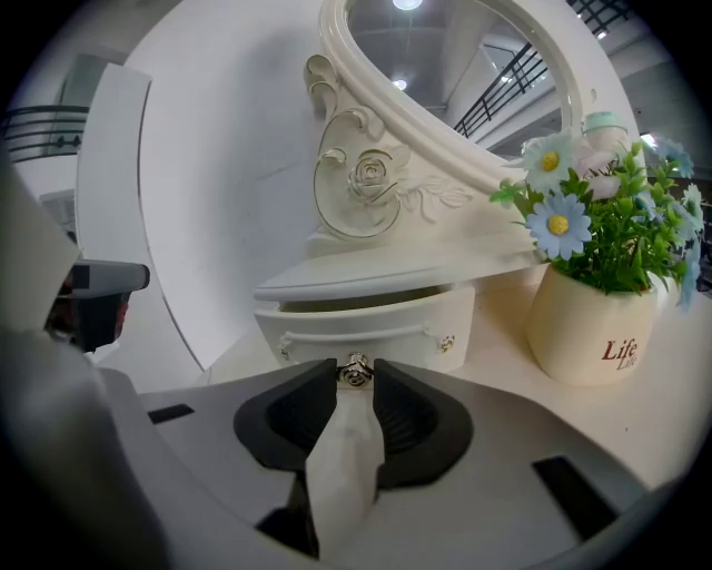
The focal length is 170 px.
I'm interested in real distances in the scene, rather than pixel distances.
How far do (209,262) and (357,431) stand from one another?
17.74 inches

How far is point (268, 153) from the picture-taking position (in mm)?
238

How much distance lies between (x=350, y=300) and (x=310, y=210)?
199mm

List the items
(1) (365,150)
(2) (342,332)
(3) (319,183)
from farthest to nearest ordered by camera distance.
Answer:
(3) (319,183)
(1) (365,150)
(2) (342,332)

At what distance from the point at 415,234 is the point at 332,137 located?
0.576ft

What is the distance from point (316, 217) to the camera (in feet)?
0.863

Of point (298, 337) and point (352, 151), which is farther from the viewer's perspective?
point (352, 151)

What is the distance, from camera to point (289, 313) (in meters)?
0.118

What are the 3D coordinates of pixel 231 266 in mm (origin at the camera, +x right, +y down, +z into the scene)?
(-276, -31, 322)

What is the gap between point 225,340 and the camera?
404mm

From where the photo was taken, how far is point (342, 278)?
0.403 feet

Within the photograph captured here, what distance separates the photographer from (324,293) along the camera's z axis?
11.9cm

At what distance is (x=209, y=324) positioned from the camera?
0.398 m

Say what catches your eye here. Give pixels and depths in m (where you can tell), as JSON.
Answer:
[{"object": "drawer", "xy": [385, 324], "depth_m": 0.108}, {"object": "oval mirror", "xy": [466, 46]}, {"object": "cream flower pot", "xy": [595, 328]}, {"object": "small metal knob", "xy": [356, 379]}]

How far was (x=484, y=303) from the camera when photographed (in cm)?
18.9

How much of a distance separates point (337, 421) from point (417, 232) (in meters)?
0.225

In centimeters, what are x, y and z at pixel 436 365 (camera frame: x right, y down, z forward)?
(6.2, 6.6, 11.5)
